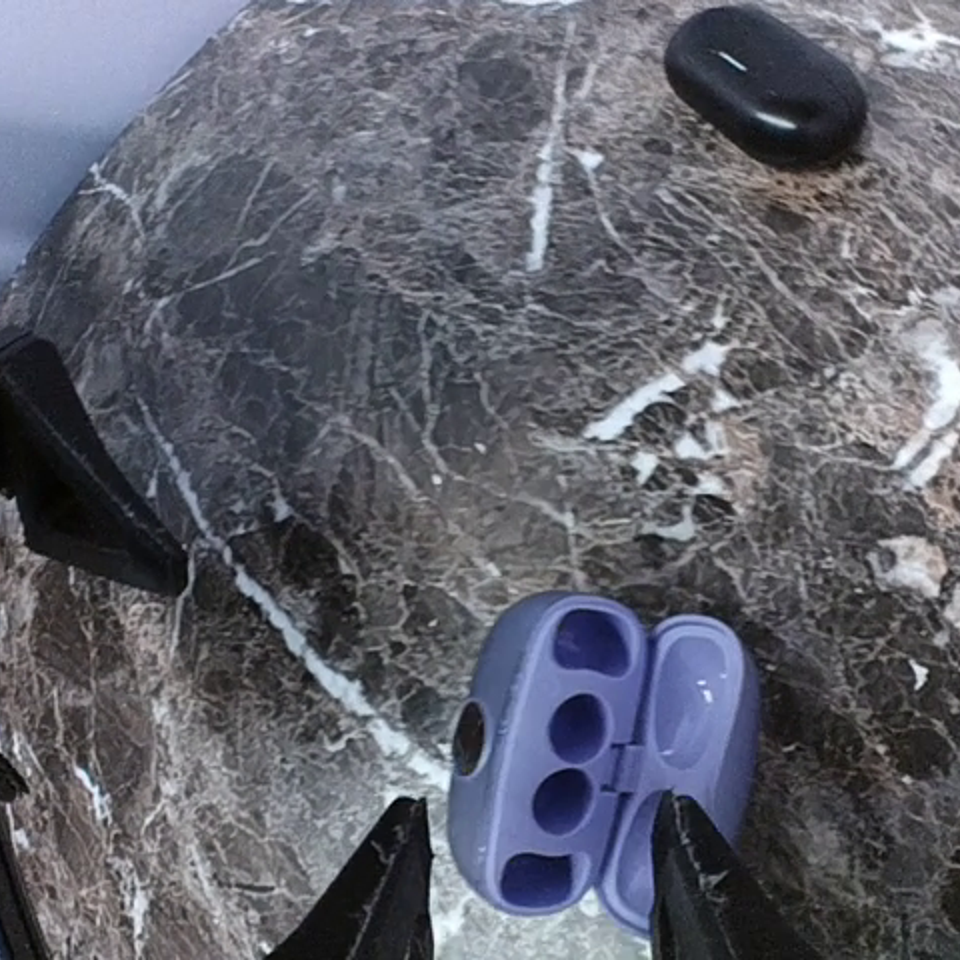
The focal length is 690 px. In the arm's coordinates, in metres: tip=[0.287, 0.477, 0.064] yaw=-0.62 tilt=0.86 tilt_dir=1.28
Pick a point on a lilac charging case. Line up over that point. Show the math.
Lilac charging case: at (595, 715)
Where the gripper would land: (590, 810)
Error right in the picture: about 0.001 m
Error up in the picture: about 0.018 m
Picture right, in the arm's axes = (cos(yaw), sin(yaw)) = (cos(-0.62), sin(-0.62)) = (0.814, -0.581)
Picture up, in the arm's axes = (-sin(yaw), cos(yaw)) = (0.581, 0.814)
Move = error right * picture right + error up * picture up = 0.001 * (0.814, -0.581) + 0.018 * (0.581, 0.814) = (0.011, 0.014) m
New position = tip + move = (0.287, 0.477) + (0.011, 0.014) = (0.298, 0.491) m
Length of the move = sqrt(0.011^2 + 0.014^2) = 0.018 m
Lined up before moving (within 0.02 m)? 0.018 < 0.02, so yes
